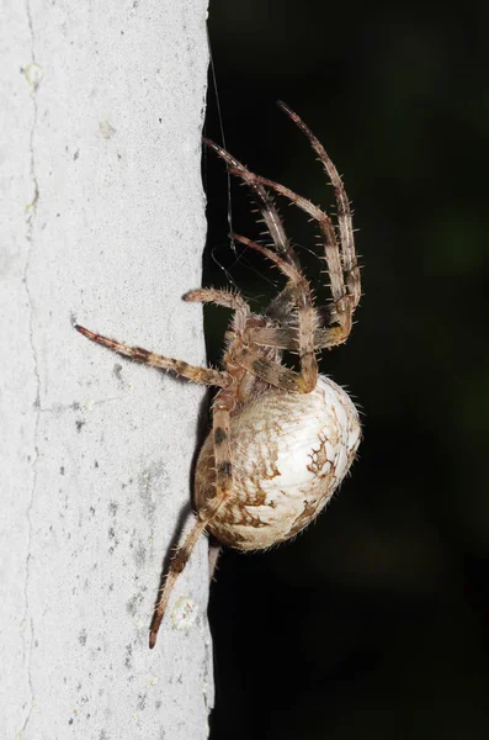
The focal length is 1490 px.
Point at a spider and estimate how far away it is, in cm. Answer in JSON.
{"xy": [264, 395], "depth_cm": 9.5}
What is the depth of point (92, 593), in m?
0.08
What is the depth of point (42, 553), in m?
0.07
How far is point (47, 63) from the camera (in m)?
0.07
